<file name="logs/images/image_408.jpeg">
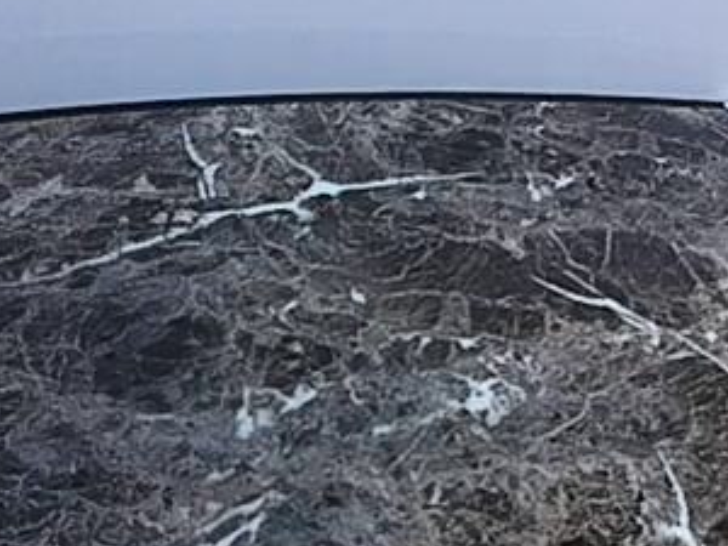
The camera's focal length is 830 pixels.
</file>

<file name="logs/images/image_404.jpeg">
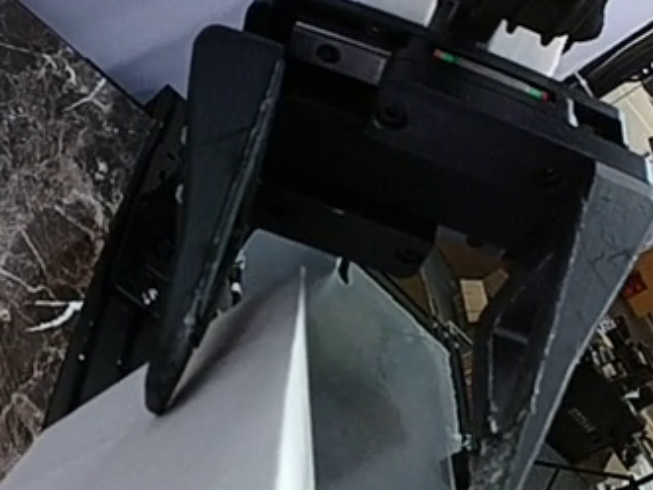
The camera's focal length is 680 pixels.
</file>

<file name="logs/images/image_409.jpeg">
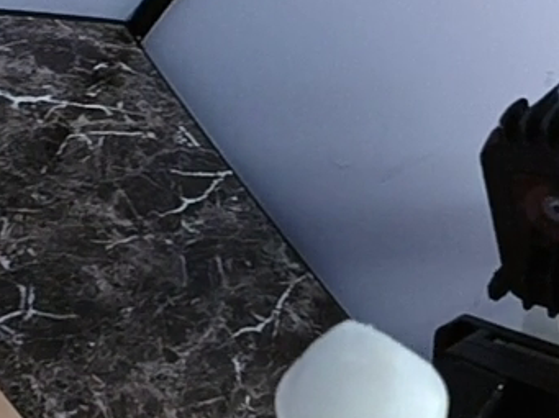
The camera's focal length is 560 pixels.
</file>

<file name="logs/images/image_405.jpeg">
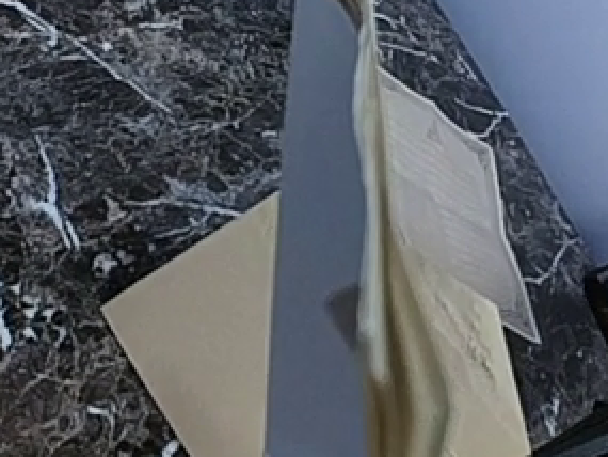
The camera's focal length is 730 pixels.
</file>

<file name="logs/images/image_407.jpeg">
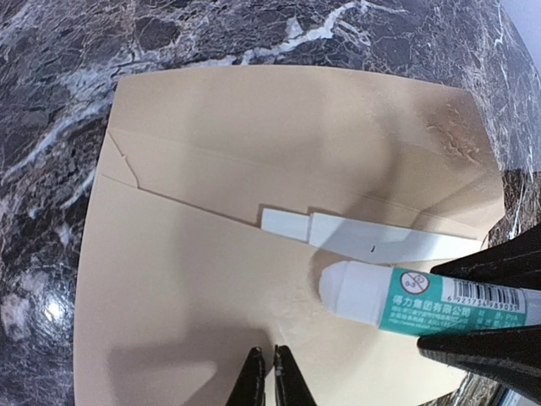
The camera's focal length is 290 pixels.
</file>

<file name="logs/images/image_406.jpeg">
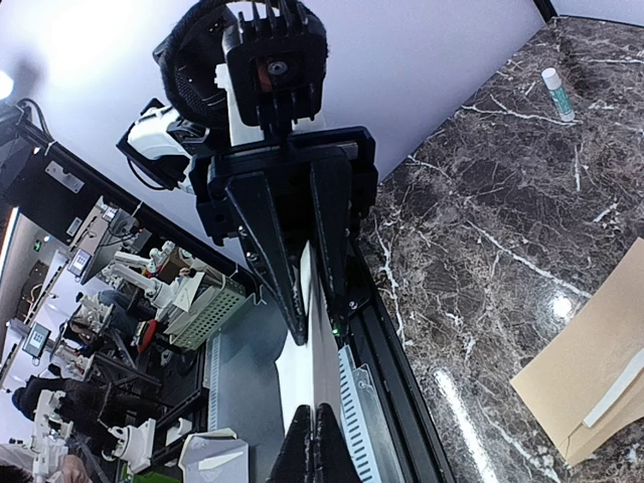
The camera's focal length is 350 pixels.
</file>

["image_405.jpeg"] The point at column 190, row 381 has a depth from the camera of 14.9 inches.
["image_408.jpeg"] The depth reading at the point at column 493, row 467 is 14.8 inches.
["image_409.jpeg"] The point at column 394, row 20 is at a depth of 27.8 inches.
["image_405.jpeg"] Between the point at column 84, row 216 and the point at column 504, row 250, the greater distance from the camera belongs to the point at column 504, row 250.
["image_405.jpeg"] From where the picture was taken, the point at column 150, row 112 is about 18.2 inches away.
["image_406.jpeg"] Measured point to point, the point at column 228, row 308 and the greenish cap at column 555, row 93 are 33.6 inches apart.
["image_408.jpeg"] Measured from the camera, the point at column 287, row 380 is 15.4 inches away.
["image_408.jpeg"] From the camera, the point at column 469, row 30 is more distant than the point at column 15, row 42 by 3.6 inches.
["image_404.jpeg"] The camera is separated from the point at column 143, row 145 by 24.4 inches.
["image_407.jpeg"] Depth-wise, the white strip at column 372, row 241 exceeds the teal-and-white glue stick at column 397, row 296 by 1.2 inches.
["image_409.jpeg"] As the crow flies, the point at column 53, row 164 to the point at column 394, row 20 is 18.2 inches.
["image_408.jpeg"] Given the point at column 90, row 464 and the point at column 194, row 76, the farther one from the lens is the point at column 194, row 76.
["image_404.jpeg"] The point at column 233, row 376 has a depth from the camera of 5.2 inches.
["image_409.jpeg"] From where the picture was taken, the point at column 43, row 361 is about 15.9 inches away.
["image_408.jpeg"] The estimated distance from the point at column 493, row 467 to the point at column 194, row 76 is 12.6 inches.
